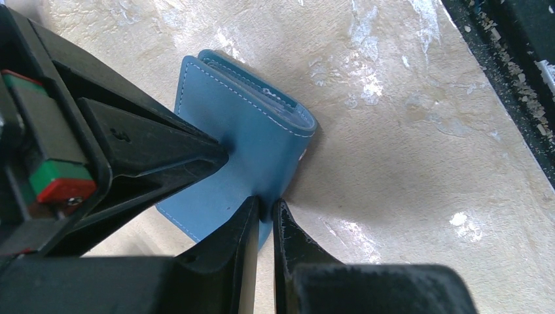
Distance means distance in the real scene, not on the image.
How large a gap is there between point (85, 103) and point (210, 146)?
0.188ft

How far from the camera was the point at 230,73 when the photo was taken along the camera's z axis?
0.143m

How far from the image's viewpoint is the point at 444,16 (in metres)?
0.104

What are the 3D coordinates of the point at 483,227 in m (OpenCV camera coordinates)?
(0.087, 0.029, 0.120)

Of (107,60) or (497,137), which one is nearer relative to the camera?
(497,137)

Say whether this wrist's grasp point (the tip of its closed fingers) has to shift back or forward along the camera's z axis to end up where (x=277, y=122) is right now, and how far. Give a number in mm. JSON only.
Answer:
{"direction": "back", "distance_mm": 18}

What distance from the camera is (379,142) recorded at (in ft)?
0.417

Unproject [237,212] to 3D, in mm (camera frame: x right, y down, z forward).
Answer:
(-19, 22, 119)

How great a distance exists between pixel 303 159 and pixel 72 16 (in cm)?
17.8

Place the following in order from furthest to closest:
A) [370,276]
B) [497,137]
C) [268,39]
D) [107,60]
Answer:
[107,60] > [268,39] > [497,137] > [370,276]

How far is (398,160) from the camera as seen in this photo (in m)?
0.126

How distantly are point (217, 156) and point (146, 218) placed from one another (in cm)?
11.7

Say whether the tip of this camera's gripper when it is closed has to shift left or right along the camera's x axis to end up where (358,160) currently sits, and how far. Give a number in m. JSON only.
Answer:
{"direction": "right", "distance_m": 0.044}

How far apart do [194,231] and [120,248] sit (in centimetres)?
11.1

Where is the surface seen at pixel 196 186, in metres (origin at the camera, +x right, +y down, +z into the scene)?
(-0.049, 0.016, 0.162)

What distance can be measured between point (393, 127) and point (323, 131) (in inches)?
1.24

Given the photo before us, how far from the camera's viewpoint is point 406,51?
112mm

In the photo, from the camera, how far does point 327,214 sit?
0.488 feet

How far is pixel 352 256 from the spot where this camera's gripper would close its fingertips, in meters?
0.053

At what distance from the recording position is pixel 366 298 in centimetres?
3.1

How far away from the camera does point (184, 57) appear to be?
0.141 meters

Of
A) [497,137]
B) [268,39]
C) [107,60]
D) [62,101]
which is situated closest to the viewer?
[62,101]

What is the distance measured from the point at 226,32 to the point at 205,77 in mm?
26

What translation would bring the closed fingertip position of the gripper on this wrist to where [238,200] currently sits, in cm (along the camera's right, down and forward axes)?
(-1.6, -0.2, 0.5)

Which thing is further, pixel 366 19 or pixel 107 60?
pixel 107 60

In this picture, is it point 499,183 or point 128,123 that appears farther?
point 499,183

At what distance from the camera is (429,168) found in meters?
0.122
